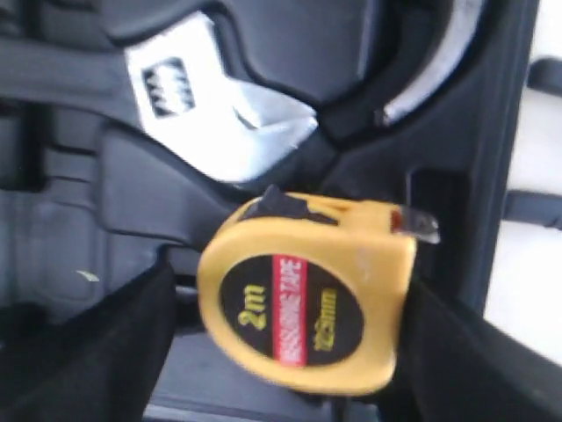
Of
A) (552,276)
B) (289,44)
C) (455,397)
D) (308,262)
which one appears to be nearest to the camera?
(455,397)

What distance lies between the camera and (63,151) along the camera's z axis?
0.522ft

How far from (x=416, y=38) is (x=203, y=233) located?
0.095 m

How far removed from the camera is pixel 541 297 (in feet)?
0.530

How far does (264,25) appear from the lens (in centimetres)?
12.9

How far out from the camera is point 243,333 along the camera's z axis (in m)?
0.122

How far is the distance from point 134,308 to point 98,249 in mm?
84

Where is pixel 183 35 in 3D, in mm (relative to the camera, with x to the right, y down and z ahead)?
(-29, -47, 129)

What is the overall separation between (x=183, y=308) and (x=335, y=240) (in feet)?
0.242

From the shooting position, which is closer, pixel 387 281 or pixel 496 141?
pixel 387 281

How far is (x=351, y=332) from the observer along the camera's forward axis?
0.114m

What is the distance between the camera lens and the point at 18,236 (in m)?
0.167

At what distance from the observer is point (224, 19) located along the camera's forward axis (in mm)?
129

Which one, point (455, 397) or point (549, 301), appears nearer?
point (455, 397)

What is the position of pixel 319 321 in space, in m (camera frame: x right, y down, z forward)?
(0.010, 0.034, 0.115)

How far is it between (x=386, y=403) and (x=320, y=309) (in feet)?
0.199

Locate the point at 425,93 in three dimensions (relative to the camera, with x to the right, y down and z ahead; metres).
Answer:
(0.042, -0.029, 0.126)

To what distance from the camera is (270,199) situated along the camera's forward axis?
0.392 ft

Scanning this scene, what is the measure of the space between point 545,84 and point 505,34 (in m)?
0.024

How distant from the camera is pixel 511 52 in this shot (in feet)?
0.405

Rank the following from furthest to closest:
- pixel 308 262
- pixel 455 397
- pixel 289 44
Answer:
pixel 289 44 → pixel 308 262 → pixel 455 397

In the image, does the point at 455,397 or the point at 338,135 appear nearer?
the point at 455,397

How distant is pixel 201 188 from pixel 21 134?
67 millimetres
